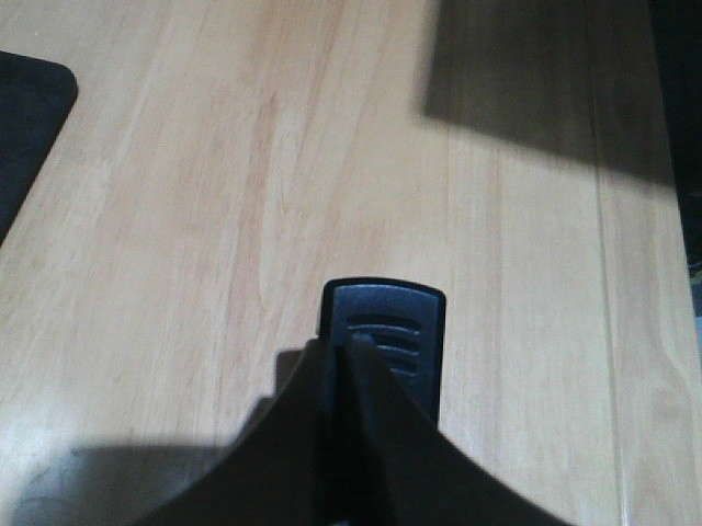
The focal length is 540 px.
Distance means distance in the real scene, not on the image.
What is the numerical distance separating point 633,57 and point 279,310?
0.797 ft

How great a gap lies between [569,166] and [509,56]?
7.2 centimetres

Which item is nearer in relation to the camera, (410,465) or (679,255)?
(410,465)

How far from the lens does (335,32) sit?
11.31 inches

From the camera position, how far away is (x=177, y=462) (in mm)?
191

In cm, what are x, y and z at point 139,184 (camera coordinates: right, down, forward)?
(-8.5, -2.5, 23.5)

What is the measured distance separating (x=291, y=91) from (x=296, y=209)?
6.6 centimetres

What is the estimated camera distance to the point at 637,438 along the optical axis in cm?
21.2

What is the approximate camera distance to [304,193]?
0.796ft

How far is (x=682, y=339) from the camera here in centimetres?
23.2

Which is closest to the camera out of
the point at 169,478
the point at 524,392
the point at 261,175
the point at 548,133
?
the point at 169,478

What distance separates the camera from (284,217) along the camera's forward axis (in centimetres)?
23.6

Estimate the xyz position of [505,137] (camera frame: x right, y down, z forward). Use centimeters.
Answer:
(8.3, -5.1, 26.8)

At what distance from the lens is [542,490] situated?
0.659 feet

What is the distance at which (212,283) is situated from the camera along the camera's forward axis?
0.220 meters

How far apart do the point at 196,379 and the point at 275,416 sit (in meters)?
0.129

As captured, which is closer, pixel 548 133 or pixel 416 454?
pixel 416 454

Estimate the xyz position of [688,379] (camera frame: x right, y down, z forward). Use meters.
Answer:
(0.144, 0.057, 0.225)

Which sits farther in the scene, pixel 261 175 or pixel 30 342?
pixel 261 175

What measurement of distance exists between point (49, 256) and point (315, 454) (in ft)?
0.598

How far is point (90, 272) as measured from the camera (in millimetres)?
217

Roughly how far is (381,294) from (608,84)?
23.3 centimetres

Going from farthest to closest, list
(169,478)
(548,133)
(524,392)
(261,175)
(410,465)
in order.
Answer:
(548,133) > (261,175) > (524,392) > (169,478) > (410,465)
